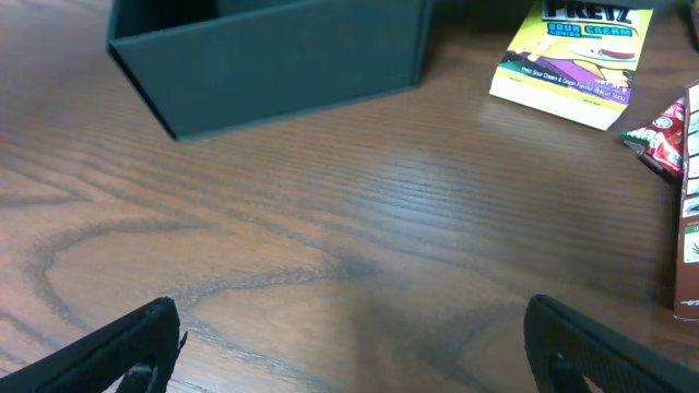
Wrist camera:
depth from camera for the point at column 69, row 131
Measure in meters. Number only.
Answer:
0.258
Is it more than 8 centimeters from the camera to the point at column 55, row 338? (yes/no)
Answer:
Yes.
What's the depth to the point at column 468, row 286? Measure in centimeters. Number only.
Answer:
18.5
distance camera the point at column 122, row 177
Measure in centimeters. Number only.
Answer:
23.4
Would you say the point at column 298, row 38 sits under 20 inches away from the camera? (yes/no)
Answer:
Yes.
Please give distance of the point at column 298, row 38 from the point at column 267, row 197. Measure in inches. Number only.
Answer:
3.8
